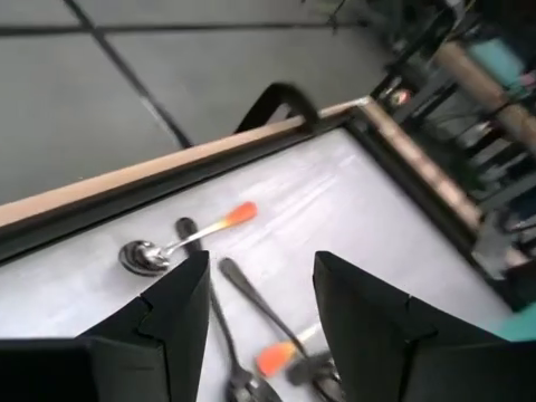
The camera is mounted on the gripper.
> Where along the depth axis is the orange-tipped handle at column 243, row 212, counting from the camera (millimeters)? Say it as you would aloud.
Three hundred seventy-two millimetres.
